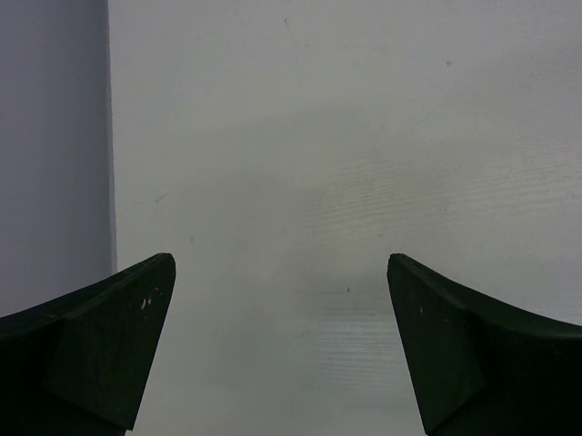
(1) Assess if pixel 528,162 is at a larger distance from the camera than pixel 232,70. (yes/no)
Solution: No.
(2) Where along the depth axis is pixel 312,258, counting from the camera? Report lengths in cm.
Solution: 24.6 centimetres, roughly.
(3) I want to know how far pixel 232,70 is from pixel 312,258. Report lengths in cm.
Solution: That's roughly 16.1 centimetres.
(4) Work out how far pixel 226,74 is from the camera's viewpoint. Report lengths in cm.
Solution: Roughly 28.1 centimetres.
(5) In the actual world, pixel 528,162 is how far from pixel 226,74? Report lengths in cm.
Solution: Just about 22.0 centimetres.
